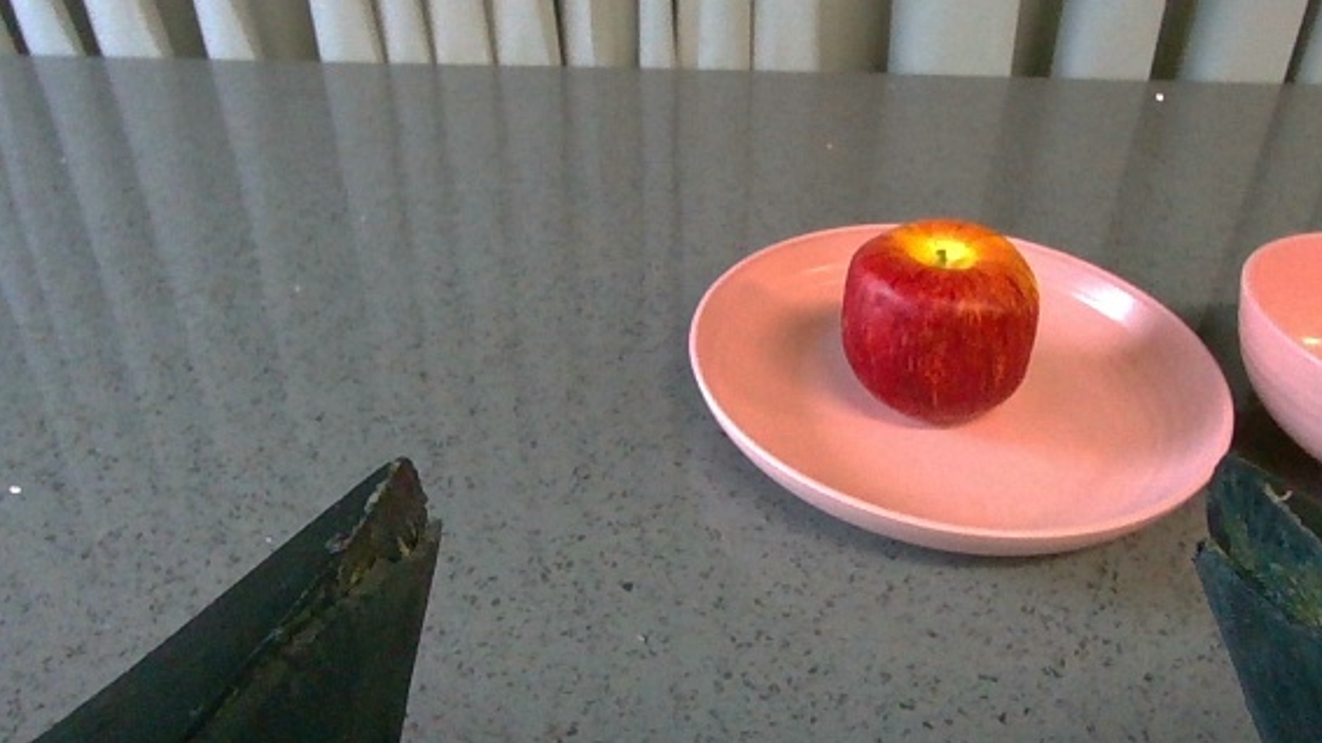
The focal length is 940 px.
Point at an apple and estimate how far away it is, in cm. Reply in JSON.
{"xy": [937, 295], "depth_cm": 30.5}
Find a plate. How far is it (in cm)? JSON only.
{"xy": [1115, 431], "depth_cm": 33.6}
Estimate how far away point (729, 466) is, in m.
0.325
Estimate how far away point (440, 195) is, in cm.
52.1
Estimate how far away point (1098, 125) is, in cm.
64.1
